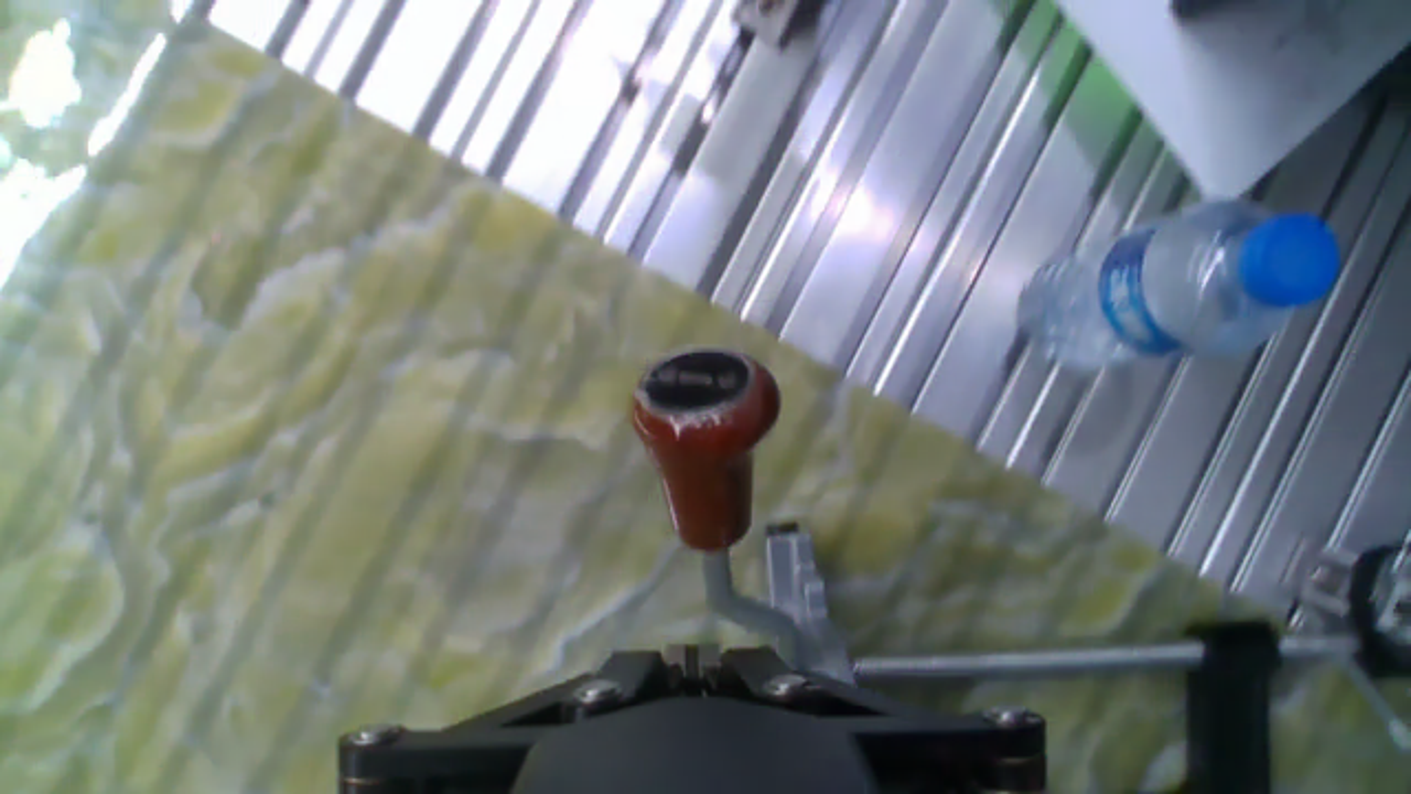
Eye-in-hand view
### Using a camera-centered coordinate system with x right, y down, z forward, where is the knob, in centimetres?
(-0.1, 0.2, 30.1)

